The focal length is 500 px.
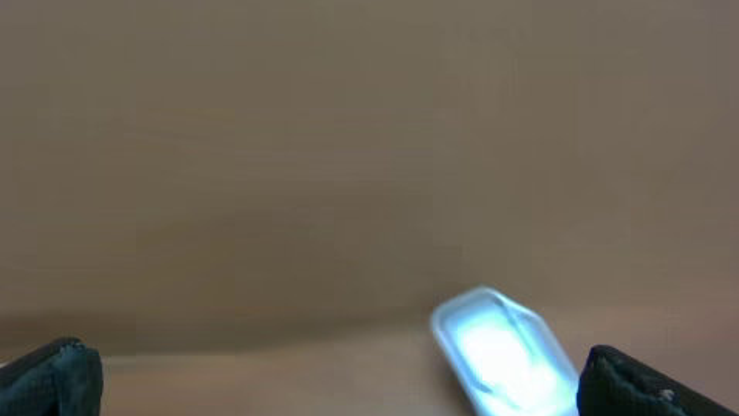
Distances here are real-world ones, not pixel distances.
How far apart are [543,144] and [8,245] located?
1.739 ft

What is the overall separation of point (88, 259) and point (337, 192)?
0.27 metres

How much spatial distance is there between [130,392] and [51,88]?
1.177 feet

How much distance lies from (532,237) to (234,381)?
37.1 centimetres

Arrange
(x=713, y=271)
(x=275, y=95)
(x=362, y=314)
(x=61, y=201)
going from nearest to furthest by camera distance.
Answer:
(x=275, y=95)
(x=61, y=201)
(x=362, y=314)
(x=713, y=271)

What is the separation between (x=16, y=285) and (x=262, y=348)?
0.28 metres

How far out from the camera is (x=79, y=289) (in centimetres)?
53.1

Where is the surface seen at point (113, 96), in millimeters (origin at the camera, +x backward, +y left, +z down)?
(-385, 205, -89)

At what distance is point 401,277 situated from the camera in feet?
1.88

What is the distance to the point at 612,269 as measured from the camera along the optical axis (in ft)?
2.03

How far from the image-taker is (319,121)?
0.43 m

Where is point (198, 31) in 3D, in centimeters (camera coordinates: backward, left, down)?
(-36.2, 12.8, -13.2)

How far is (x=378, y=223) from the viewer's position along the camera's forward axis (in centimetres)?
51.6

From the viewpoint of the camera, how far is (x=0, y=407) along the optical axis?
0.224 ft

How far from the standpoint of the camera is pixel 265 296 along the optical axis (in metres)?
0.57

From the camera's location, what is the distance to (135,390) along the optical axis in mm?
564

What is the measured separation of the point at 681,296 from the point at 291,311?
1.558 ft

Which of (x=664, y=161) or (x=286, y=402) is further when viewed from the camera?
(x=286, y=402)

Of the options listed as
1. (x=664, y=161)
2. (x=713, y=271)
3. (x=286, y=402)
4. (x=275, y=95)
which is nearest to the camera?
(x=275, y=95)

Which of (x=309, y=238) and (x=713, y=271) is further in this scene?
(x=713, y=271)

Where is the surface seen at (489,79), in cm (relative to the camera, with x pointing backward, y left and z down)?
(-42.2, -9.9, -10.7)

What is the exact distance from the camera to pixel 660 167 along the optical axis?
1.701 ft

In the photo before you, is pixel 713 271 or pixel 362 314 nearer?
pixel 362 314
